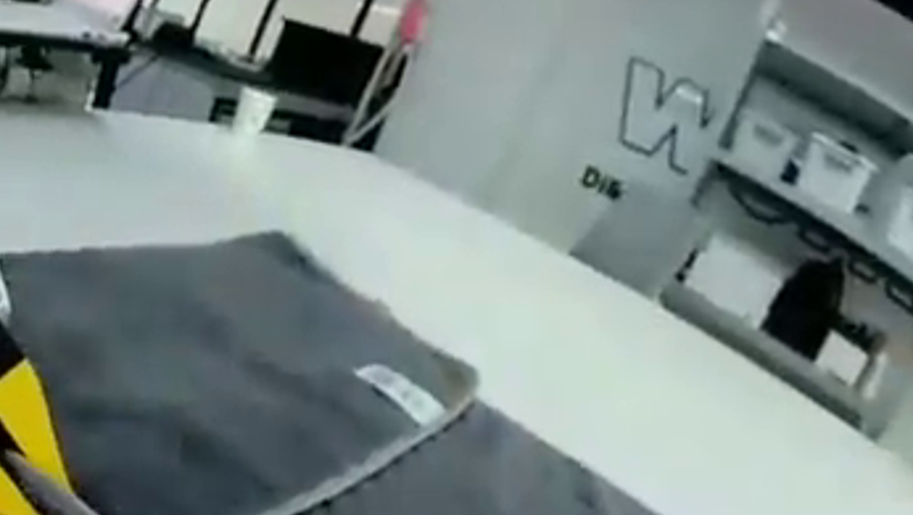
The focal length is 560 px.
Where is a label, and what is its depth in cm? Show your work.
Pixel: (397, 389)
Edge pixels: (369, 365), (437, 419)
Size in pixels = √((437 − 369)² + (419 − 365)²) = 87 px
Actual size ≈ 5.5 cm
Distance = focal length × actual size ÷ size in pixels = 560 × 5.5 ÷ 87 = 35.4 cm
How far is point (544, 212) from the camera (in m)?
2.92
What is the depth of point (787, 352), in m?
1.95
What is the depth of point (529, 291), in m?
0.74
